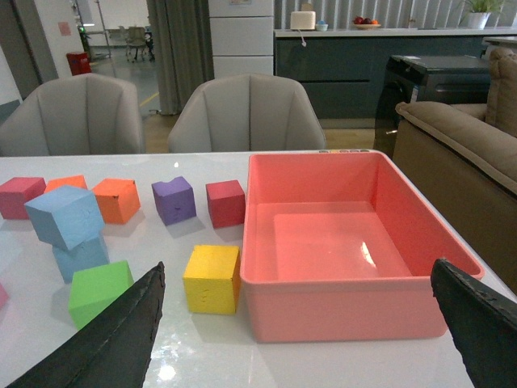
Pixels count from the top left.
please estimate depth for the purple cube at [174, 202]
Depth: 56.9 centimetres.
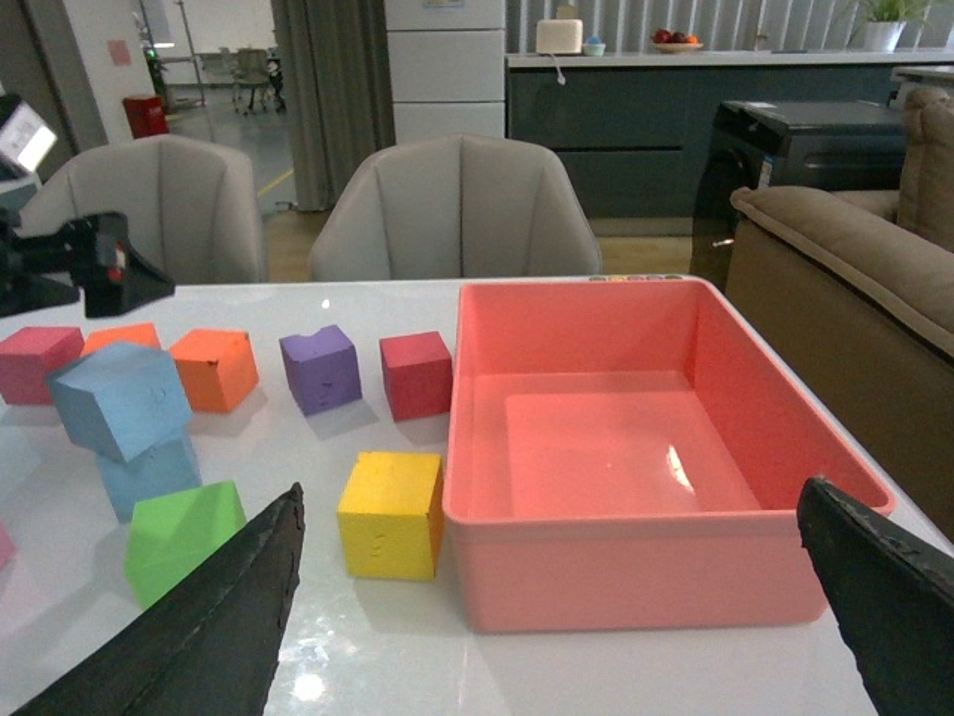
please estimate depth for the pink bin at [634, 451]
Depth: 52.7 centimetres.
